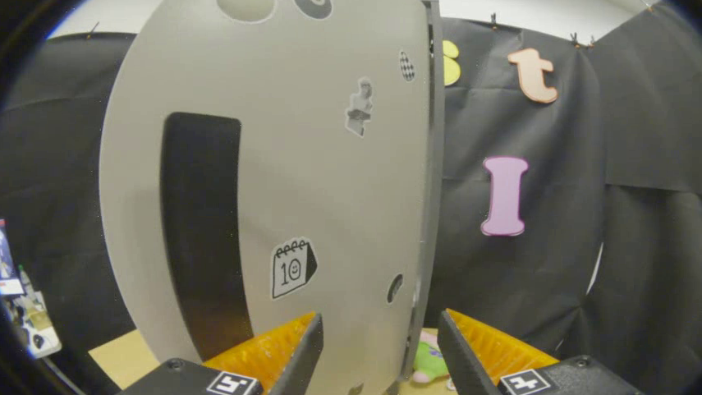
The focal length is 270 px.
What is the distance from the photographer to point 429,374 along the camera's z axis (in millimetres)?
485

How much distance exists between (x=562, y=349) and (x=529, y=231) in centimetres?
67.0

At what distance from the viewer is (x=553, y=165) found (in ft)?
2.43

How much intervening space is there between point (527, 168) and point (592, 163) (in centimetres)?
28.9

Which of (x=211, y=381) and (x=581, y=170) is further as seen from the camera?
(x=581, y=170)

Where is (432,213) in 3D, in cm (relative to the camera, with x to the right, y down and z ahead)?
(11.7, 2.6, 37.6)

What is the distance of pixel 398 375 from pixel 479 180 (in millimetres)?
727

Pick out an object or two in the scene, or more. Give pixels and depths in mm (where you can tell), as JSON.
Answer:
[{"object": "shoe cabinet door", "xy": [281, 184]}, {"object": "green soft toy", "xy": [432, 361], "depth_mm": 508}]

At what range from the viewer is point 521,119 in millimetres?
768

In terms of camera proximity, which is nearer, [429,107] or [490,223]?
[429,107]

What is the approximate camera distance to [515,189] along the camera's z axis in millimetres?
799

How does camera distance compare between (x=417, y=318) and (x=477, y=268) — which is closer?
(x=417, y=318)

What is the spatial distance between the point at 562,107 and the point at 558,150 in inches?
7.61

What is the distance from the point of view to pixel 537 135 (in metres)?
0.75

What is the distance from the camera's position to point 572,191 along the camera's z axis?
0.72 metres

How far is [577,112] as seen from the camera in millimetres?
677

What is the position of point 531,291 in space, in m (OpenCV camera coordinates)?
(0.687, 0.398, 0.798)

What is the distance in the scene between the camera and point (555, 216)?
755mm
